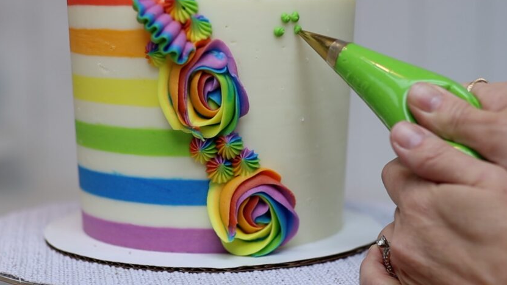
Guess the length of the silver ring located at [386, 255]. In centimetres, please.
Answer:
2
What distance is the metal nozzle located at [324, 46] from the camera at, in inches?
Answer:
26
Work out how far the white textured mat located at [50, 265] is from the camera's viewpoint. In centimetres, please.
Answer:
67
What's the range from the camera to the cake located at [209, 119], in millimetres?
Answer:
661
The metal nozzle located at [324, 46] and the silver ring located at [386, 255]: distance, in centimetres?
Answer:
12
